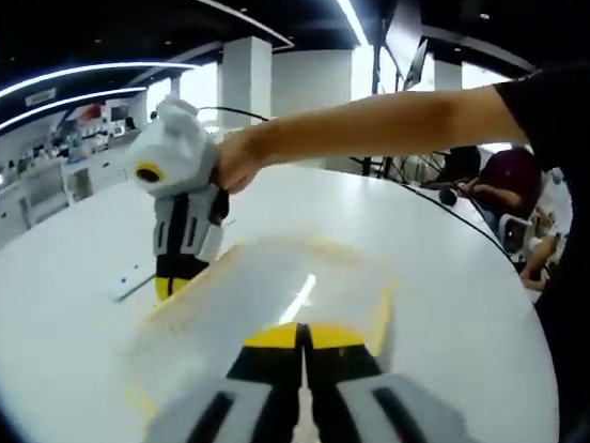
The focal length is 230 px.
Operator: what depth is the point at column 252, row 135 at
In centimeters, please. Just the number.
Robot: 22.9
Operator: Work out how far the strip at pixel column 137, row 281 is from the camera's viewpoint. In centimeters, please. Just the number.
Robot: 25.5
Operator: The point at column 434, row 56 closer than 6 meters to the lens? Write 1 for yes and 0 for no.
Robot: 1
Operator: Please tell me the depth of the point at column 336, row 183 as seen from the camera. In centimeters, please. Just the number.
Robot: 67.5
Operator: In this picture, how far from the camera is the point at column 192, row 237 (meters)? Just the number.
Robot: 0.188
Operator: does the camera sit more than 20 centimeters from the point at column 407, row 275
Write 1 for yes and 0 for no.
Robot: 1
